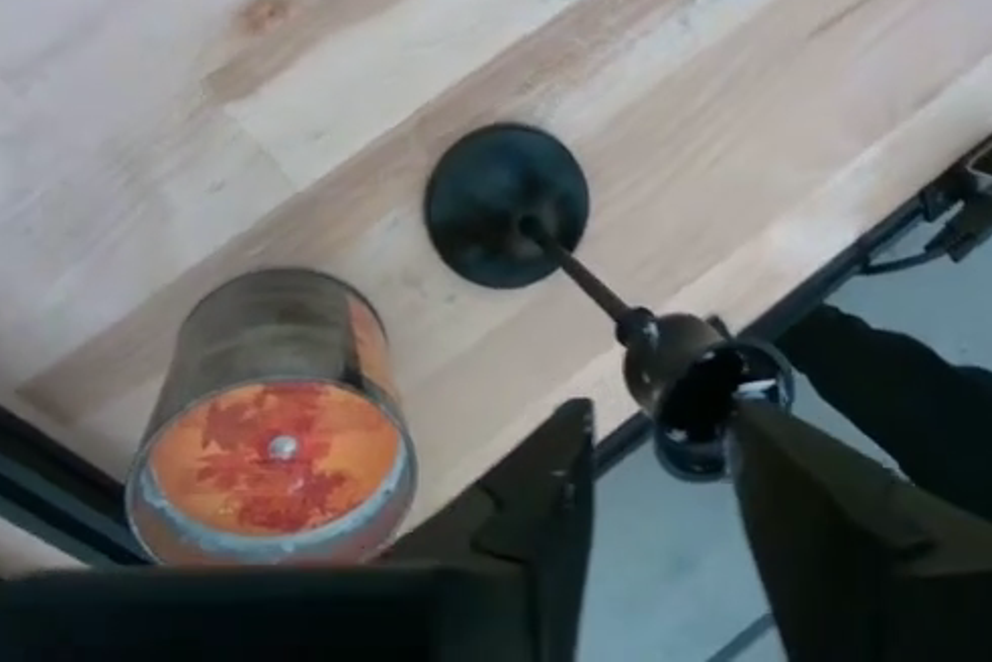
Q1. In the approach direction, what's the distance between the fingertips and the orange candle jar @ [276, 448] in centimeters? Round it. Use a full sentence.
A1. The axial distance from the jaws to the orange candle jar @ [276, 448] is 8 cm.

Q2. Before grasping the orange candle jar @ [276, 448], should you move the gripper right?
A2. No

